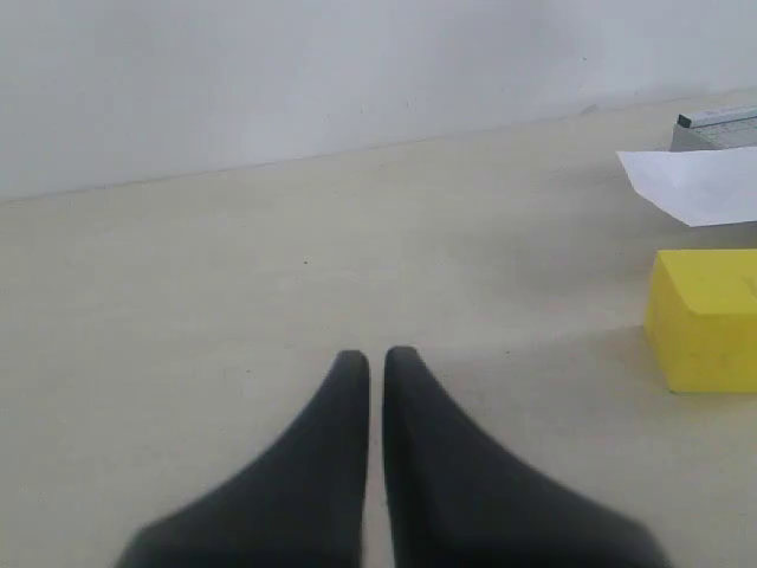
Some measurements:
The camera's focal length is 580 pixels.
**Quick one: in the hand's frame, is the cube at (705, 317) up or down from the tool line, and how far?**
down: 67 mm

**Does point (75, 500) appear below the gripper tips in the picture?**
yes

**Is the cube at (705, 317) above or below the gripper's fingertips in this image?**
above

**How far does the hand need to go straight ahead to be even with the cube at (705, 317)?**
180 mm

